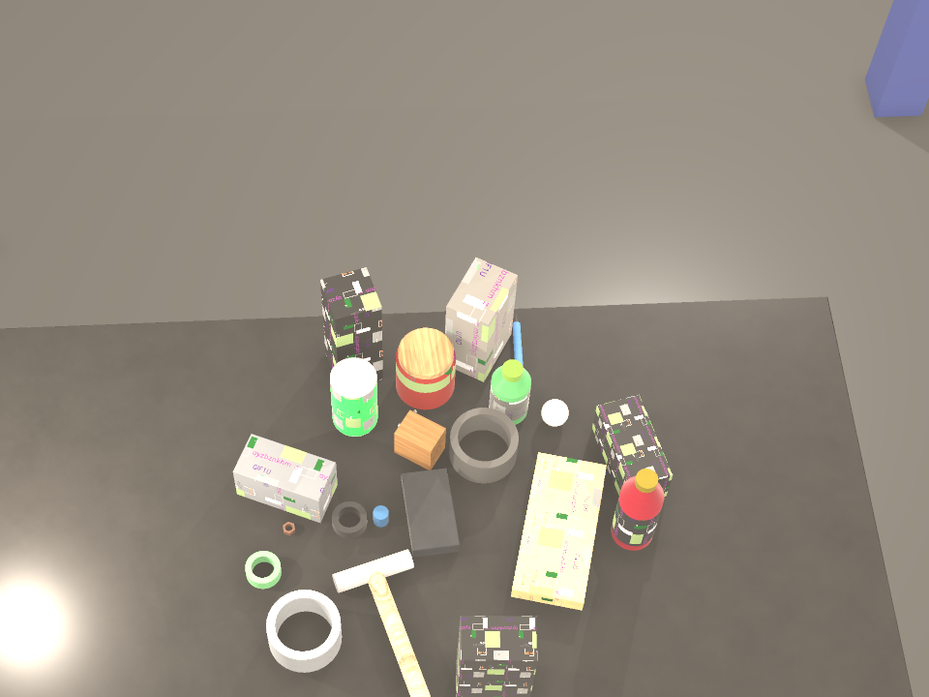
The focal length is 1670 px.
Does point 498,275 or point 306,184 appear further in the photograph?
point 306,184

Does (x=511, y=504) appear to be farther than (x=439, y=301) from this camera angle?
No

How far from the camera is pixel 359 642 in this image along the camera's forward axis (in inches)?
89.03

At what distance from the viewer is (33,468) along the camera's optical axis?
93.70 inches

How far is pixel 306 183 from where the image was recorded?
3.802 metres

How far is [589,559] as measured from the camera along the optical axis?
2307 millimetres

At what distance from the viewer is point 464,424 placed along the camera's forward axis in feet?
7.855

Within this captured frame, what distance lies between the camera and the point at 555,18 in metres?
4.086

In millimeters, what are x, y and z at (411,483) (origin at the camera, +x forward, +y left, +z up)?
(2361, 75, -191)

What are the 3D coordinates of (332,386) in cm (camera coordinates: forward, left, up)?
(233.0, 18.4, -5.3)

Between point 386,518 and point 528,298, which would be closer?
point 386,518

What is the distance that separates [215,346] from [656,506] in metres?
0.712

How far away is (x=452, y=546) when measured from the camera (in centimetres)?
231.6

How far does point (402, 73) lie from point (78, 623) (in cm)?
203.8

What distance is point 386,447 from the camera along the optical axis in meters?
2.416

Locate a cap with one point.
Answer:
(380,516)

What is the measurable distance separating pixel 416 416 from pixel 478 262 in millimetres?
238

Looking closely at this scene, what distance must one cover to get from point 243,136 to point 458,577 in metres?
1.821
